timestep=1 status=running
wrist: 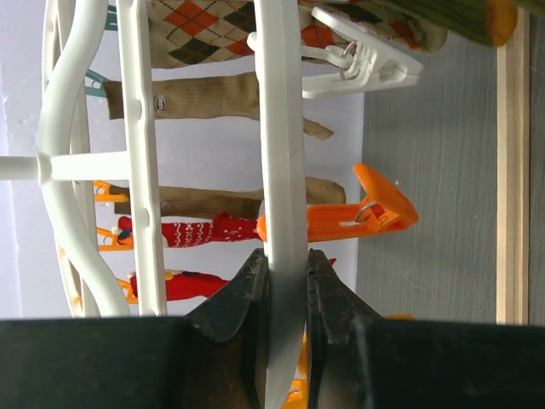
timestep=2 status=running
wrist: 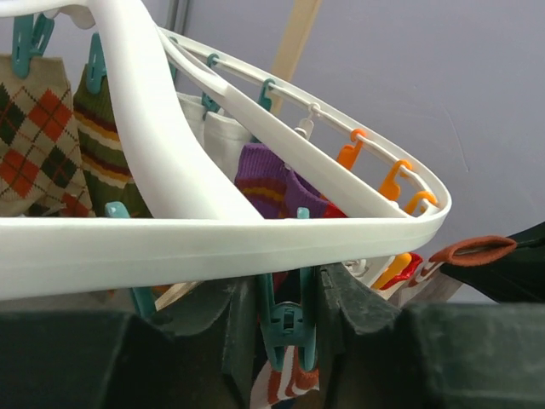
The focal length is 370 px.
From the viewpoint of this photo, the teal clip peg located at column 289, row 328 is 12.3 centimetres away.
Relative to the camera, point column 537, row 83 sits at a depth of 51.3 centimetres.
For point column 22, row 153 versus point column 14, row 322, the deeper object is point column 22, row 153.
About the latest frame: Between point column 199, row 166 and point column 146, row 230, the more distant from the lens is point column 199, row 166.
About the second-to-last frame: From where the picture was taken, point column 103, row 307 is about 25.7 centimetres away.
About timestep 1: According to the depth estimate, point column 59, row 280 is 58.5 centimetres from the camera.
